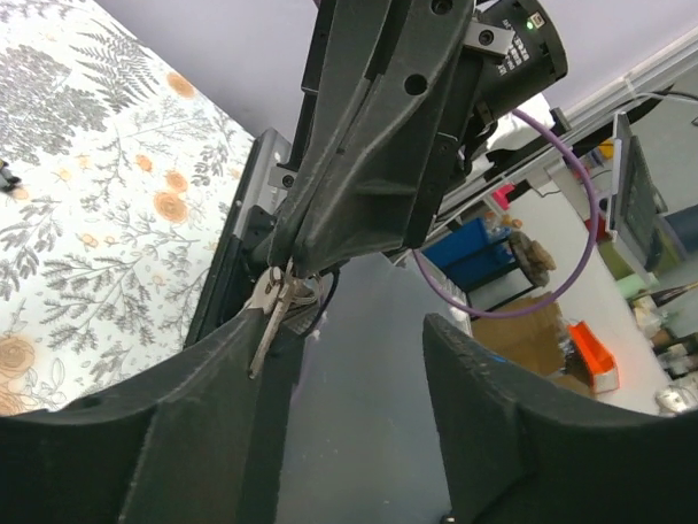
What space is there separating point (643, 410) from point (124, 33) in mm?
2405

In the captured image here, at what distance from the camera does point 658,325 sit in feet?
7.921

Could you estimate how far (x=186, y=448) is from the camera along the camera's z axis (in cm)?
7.9

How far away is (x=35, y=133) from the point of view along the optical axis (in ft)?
1.316

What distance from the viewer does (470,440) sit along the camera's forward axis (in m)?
0.088

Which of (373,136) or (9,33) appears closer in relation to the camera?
(373,136)

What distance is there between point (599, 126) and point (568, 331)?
1.708 meters

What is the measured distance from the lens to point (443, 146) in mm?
185

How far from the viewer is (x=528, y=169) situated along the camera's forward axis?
645 mm

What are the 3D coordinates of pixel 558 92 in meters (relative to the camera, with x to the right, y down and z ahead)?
(0.339, -0.274, 0.725)

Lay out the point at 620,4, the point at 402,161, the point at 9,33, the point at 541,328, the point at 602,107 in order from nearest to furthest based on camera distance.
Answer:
the point at 402,161, the point at 9,33, the point at 620,4, the point at 602,107, the point at 541,328

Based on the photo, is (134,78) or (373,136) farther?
(134,78)

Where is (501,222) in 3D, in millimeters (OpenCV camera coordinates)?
(985, -256, 2918)

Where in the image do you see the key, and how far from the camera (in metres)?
(273, 323), 0.139 metres

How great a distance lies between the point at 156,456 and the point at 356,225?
0.110 meters

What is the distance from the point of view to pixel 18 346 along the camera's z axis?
0.310m

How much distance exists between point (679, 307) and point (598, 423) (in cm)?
298.4

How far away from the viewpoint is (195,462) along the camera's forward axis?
84 mm
